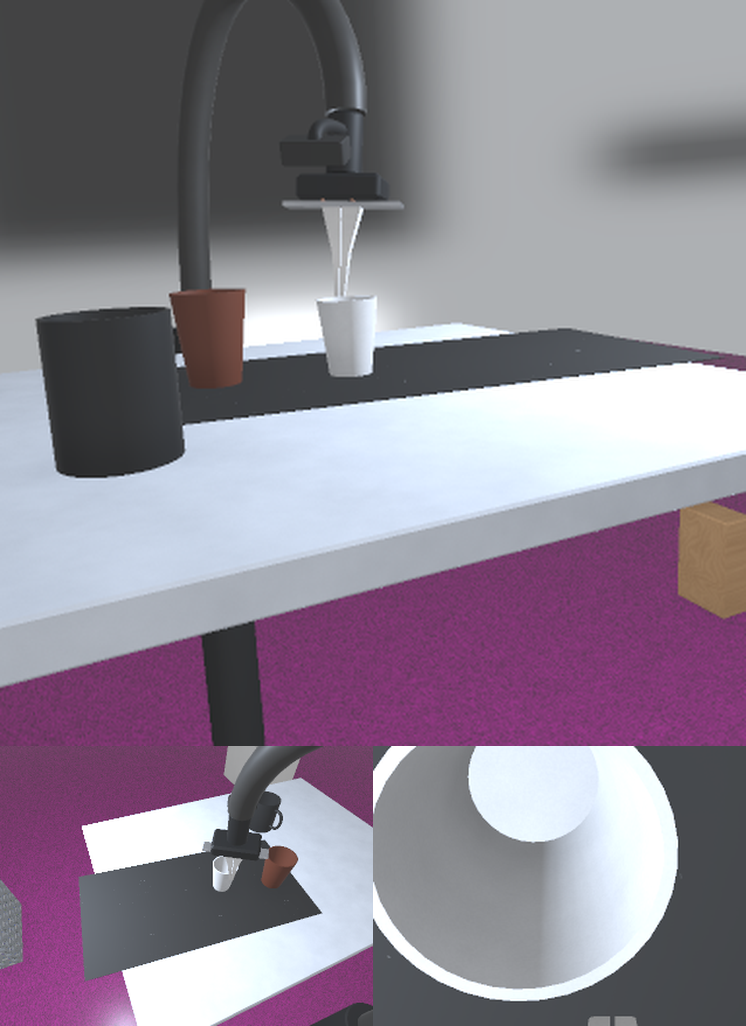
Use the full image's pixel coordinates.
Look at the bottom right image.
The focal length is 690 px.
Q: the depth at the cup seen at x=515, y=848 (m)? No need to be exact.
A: about 0.22 m
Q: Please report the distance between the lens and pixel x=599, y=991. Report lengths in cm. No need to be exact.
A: about 25 cm
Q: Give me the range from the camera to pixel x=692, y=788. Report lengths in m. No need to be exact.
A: about 0.22 m
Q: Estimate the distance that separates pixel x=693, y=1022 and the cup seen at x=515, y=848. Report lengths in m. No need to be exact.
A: about 0.09 m
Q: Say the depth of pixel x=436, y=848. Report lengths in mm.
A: about 181 mm
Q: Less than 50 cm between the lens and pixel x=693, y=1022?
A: yes
